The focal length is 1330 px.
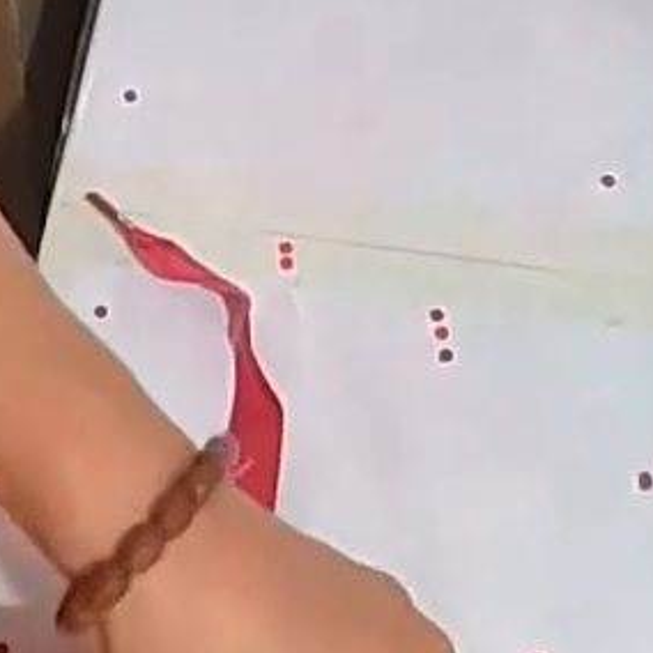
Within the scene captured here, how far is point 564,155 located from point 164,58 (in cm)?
16.1

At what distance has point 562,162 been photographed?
0.521 meters

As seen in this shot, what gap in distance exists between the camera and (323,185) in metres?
0.497

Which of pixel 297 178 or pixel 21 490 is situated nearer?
pixel 21 490

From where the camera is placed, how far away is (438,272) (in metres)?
0.493

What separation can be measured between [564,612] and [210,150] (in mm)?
204

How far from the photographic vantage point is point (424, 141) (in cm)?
51.3

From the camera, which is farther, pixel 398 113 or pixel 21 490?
pixel 398 113

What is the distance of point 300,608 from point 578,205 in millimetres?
269

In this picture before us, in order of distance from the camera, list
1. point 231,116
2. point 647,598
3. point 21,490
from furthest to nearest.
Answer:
point 231,116, point 647,598, point 21,490

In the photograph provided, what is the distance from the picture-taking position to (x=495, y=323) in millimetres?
490

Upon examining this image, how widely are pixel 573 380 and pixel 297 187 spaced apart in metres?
0.121

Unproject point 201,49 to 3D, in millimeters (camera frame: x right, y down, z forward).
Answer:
(-49, -110, 517)

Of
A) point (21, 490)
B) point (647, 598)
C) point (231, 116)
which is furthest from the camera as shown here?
point (231, 116)

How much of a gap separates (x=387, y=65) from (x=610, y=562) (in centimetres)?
20.5

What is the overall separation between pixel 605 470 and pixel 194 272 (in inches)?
6.24

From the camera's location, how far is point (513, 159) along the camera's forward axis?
518 mm

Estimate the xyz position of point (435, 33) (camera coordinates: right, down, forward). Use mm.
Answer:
(44, -119, 535)

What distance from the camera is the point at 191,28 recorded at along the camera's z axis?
1.711 ft

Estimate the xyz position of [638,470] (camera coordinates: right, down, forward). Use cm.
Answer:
(10.7, 4.9, 47.5)

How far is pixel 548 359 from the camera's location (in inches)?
19.18

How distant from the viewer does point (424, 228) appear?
49.9 cm
